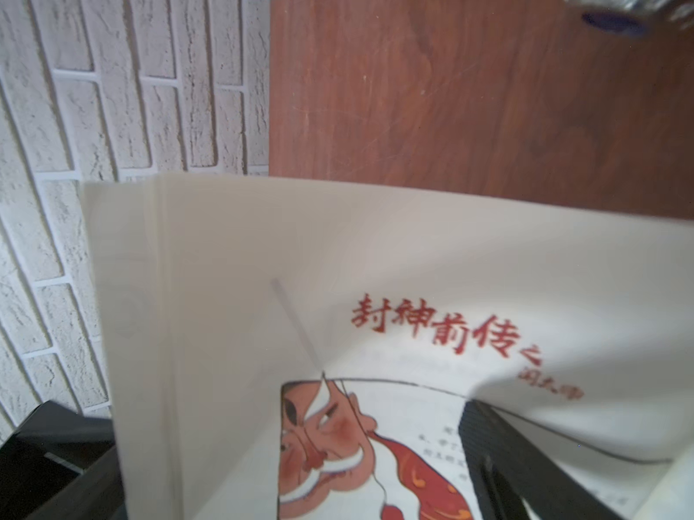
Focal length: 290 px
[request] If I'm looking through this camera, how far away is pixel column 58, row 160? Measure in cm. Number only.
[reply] 36.5
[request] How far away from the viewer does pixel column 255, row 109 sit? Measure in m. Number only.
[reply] 0.470
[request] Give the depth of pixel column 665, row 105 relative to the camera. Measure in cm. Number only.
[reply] 9.1
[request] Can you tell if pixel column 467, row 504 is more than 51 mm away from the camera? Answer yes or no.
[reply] Yes
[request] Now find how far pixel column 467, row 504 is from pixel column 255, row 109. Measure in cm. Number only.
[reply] 51.8
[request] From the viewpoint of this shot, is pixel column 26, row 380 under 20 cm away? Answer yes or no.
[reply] No
